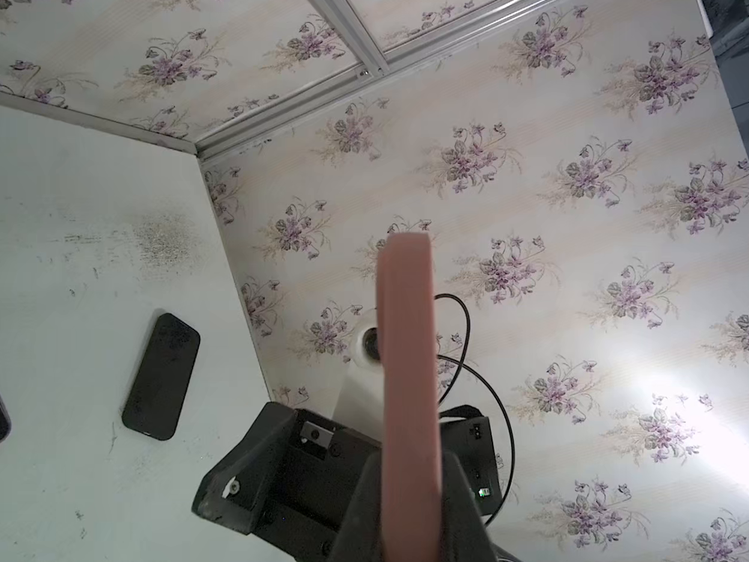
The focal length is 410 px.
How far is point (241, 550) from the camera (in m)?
0.594
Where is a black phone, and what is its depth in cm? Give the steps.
Location: (158, 391)
Edge pixels: (139, 367), (188, 385)
Size in the image = sqrt((188 - 139)^2 + (385 - 367)^2) = 52 px
Real size: about 6.7 cm
Depth = focal length * real size / size in the image = 410 * 6.7 / 52 = 52.8 cm
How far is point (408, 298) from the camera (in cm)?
8.8
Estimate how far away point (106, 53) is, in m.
0.528
